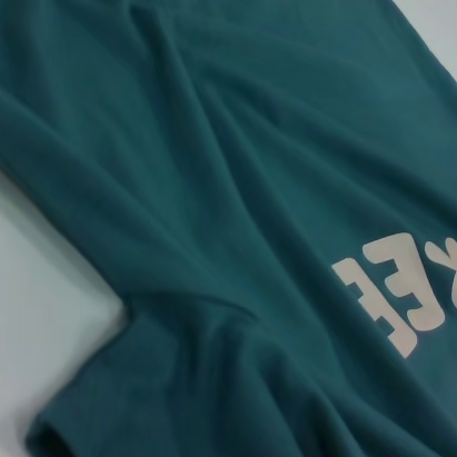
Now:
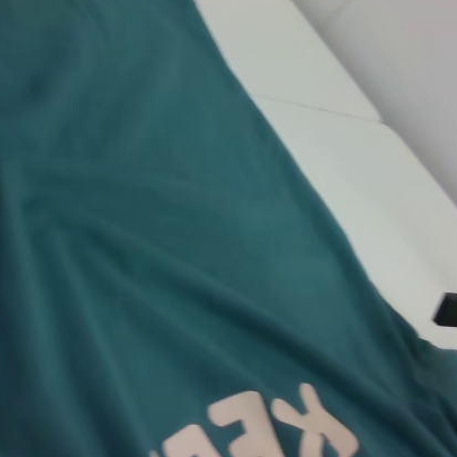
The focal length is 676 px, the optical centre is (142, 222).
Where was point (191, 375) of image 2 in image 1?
[345, 217]
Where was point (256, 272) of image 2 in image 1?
[394, 136]
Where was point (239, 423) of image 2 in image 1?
[392, 261]
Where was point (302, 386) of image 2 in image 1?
[448, 240]
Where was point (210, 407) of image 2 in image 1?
[365, 246]
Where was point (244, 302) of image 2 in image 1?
[388, 158]
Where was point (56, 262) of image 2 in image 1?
[214, 109]
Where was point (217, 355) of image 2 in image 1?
[367, 201]
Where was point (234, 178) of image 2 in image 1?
[363, 50]
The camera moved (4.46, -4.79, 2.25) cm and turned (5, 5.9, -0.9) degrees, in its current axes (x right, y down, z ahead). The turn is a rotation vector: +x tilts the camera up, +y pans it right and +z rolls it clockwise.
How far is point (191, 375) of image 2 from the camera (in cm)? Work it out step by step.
In image 1: (345, 217)
Lens distortion: small
With the camera's turn undone = (345, 217) rotated by (-5, -5.9, 0.9) degrees = (271, 278)
Disparity in y = 278 - 375 = -97 px
Pixels from centre = 278 - 222 = 56 px
Depth = (focal length × move down - pixels from centre × move ahead) / disparity = (676 × (-4.79) - 56 × 2.25) / (-97) = (-3238.04 - 126) / (-97) = -3364.04 / (-97) = 34.7 cm
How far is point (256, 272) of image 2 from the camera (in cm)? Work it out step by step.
In image 1: (394, 136)
Lens distortion: small
With the camera's turn undone = (394, 136) rotated by (-5, -5.9, 0.9) degrees = (317, 201)
Disparity in y = 201 - 272 = -71 px
Pixels from centre = 201 - 222 = -21 px
Depth = (focal length × move down - pixels from centre × move ahead) / disparity = (676 × (-4.79) - (-21) × 2.25) / (-71) = (-3238.04 - (-47.25)) / (-71) = -3190.79 / (-71) = 44.9 cm
